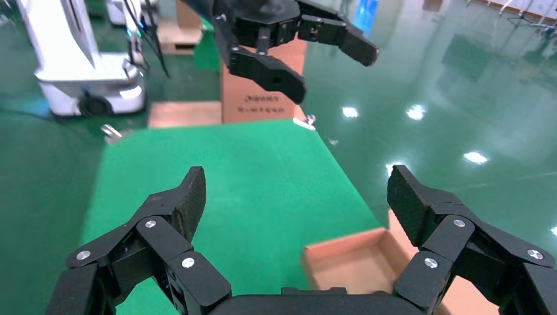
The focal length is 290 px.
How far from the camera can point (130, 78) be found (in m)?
1.834

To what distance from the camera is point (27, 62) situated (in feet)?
7.905

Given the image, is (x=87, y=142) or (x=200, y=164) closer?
(x=200, y=164)

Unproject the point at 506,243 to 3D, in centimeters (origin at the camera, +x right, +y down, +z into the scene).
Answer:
(7.3, 2.7, 9.2)

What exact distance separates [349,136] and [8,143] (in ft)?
6.867

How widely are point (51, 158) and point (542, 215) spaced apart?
2.725 meters

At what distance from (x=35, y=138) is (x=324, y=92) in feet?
6.754

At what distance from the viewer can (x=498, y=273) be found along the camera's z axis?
92mm

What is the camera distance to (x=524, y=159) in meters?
1.944

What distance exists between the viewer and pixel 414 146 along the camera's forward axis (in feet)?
6.545

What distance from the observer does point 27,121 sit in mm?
1821

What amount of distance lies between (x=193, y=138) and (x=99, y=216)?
30.3 centimetres

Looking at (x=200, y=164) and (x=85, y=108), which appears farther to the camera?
(x=85, y=108)

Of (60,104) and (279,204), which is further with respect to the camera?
(60,104)

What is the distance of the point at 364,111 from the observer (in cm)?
229.8

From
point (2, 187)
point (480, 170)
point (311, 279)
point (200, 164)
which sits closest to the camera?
point (311, 279)

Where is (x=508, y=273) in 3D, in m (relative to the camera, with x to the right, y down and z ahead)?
(0.073, 0.036, 0.090)

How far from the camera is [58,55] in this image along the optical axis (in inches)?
67.02

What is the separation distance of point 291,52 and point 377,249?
0.990 m

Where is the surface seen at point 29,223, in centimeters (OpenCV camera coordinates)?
(-112.3, 28.2, 127.2)

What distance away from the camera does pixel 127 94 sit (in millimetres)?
1915

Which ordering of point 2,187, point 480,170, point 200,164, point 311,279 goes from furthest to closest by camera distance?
1. point 480,170
2. point 2,187
3. point 200,164
4. point 311,279

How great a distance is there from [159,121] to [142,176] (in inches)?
53.88
